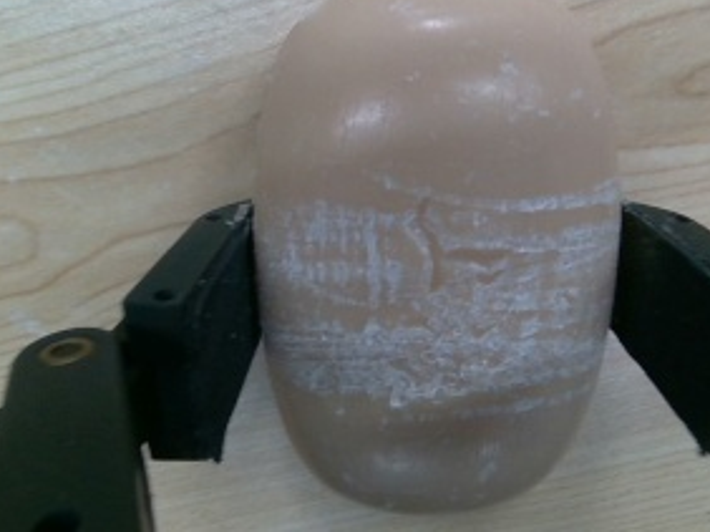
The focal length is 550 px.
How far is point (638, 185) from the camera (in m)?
0.104
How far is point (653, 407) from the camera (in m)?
0.117
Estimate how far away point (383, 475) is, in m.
0.082
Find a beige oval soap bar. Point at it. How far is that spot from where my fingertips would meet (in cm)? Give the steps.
Where the fingertips would meet: pixel (431, 239), depth ≈ 11.2 cm
Beige oval soap bar: pixel (434, 240), depth ≈ 7.5 cm
Ahead = object depth − fingertip depth = 7.5 − 11.2 = -3.7 cm
Right of the fingertips ≈ -0.3 cm
Down from the fingertips ≈ 0.0 cm
Straight-line distance = √(ahead² + right² + down²) = √((-3.7)² + (-0.3)² + 0.0²) = 3.7 cm
